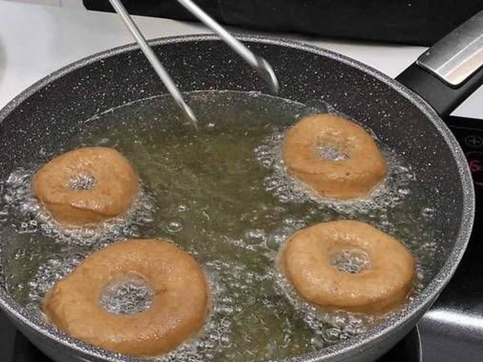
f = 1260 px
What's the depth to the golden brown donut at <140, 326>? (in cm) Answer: 66.2 cm
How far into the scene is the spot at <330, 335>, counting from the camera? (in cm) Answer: 69.2 cm
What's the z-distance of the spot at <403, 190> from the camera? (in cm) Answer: 78.3 cm
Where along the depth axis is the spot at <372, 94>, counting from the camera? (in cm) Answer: 82.4 cm
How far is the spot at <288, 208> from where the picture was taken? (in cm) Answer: 76.6 cm
